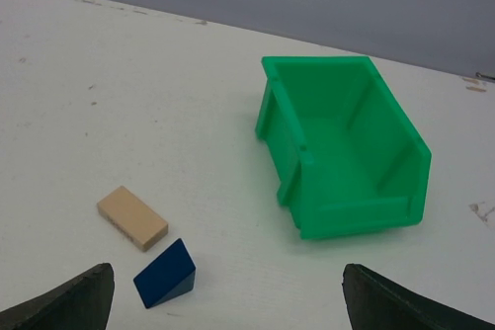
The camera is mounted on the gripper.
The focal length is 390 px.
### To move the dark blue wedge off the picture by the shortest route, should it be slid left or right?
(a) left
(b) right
(a) left

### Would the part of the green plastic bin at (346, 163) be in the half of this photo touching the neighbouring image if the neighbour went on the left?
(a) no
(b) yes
(a) no

